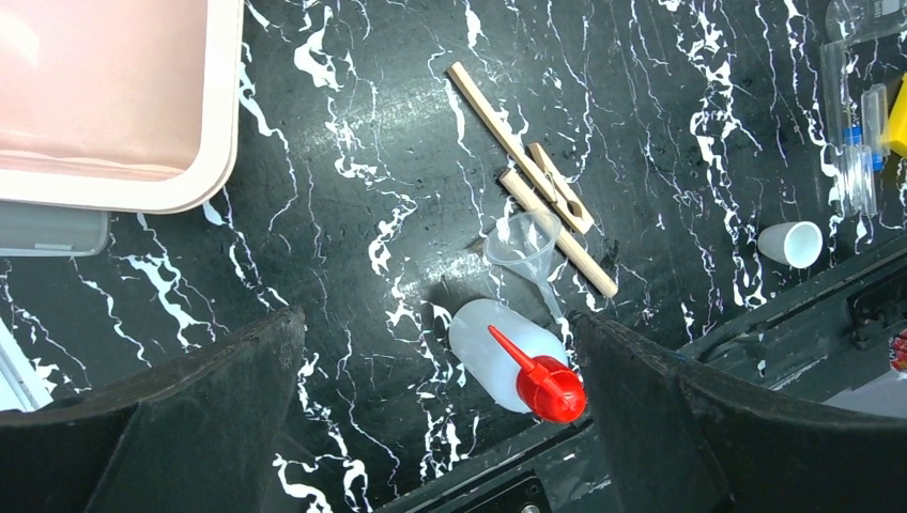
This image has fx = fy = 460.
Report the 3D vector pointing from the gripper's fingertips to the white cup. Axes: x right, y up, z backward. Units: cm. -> (33.1, 3.5, -28.8)
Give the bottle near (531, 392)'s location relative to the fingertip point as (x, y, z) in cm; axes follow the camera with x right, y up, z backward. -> (5.3, -6.0, -12.2)
